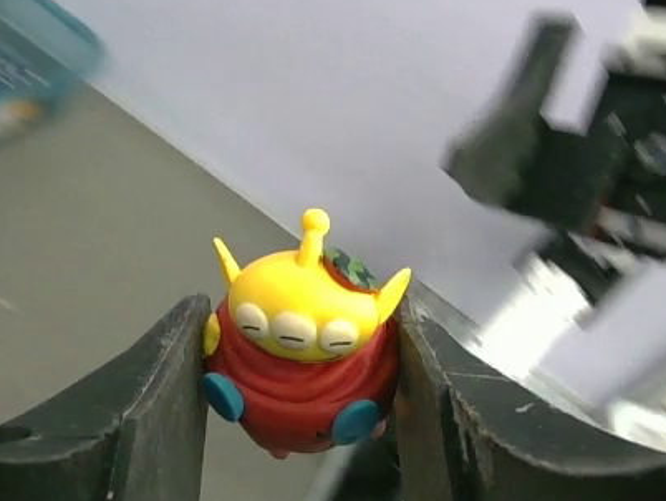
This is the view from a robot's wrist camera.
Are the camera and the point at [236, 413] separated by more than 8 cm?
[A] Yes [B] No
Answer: [A]
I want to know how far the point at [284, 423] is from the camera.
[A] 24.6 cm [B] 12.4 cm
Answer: [B]
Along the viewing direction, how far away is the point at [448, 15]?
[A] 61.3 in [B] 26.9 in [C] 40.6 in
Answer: [B]
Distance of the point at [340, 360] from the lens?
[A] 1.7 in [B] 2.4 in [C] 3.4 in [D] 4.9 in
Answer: [D]
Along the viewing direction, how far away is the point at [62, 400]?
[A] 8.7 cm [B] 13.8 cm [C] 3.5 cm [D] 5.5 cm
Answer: [A]
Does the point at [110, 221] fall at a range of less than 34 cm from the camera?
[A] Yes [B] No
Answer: [B]
